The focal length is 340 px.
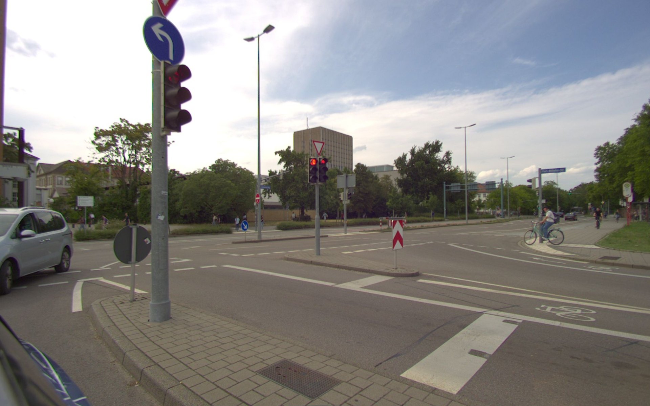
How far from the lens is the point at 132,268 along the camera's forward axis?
9.45 meters

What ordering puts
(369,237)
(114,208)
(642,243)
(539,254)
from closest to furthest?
(539,254)
(642,243)
(369,237)
(114,208)

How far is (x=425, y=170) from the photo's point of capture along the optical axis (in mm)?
78781

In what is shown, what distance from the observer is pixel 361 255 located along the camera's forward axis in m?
12.3

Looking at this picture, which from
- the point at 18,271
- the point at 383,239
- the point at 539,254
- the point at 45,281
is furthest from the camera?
the point at 383,239

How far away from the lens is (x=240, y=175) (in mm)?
41288

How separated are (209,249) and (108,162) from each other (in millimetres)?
47612

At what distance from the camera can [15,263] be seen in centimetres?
697

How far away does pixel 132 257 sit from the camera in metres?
12.4

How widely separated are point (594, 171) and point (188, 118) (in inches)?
2795

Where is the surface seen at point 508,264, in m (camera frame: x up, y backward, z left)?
(-1.89, -10.54, -5.89)

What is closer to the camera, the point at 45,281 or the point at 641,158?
the point at 45,281

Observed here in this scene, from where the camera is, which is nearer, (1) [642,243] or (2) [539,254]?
(2) [539,254]

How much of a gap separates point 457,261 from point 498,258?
1.96 m

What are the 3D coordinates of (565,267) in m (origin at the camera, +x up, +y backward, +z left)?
(-1.91, -10.19, -7.43)

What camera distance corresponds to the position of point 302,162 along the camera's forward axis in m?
55.5

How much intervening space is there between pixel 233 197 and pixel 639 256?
1314 inches

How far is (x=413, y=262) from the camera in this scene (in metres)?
10.9

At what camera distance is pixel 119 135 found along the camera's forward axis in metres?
51.0

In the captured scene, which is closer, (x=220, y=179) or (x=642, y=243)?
(x=642, y=243)

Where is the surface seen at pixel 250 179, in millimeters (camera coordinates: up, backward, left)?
(2491, -39382, 8076)

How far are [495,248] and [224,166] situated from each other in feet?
107

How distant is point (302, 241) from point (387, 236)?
21.4 feet
